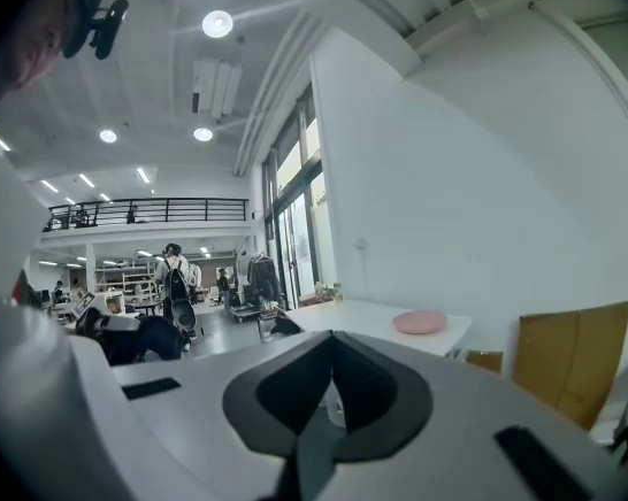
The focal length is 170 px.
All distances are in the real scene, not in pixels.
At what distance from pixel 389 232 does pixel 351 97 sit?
4.617 ft

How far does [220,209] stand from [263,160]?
219.5 centimetres

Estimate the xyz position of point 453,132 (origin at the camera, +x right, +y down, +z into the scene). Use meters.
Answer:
(0.771, -0.671, 0.669)

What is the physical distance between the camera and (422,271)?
0.962 meters

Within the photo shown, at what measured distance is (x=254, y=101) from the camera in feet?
10.206

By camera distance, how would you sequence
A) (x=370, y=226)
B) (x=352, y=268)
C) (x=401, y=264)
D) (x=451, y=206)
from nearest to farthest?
(x=451, y=206), (x=401, y=264), (x=370, y=226), (x=352, y=268)

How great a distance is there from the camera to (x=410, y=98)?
0.841 metres

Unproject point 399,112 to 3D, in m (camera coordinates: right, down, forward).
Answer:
(0.588, -0.998, 0.936)

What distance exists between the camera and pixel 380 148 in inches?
45.12

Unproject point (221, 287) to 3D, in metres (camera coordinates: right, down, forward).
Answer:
(-2.929, 1.177, 5.175)

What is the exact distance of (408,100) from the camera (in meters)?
0.853

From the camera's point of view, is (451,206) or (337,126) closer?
(451,206)

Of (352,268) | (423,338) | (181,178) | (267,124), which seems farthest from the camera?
(181,178)

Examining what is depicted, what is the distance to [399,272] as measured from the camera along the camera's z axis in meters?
1.117

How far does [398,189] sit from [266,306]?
3543mm

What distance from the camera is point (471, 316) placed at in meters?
0.692

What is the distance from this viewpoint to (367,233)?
1.360 meters

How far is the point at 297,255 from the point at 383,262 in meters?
2.269

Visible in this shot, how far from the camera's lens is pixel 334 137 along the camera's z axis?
1627 mm

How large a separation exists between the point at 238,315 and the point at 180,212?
3922 mm

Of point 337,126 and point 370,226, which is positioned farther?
point 337,126

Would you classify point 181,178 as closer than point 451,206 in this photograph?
No

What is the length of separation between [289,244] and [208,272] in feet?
12.237
